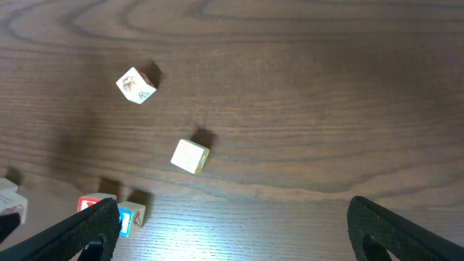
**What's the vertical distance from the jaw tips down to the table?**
I'd estimate 7.4 inches.

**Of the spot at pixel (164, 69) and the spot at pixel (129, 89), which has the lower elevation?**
It's the spot at pixel (164, 69).

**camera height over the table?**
The camera is at 11.1 inches.

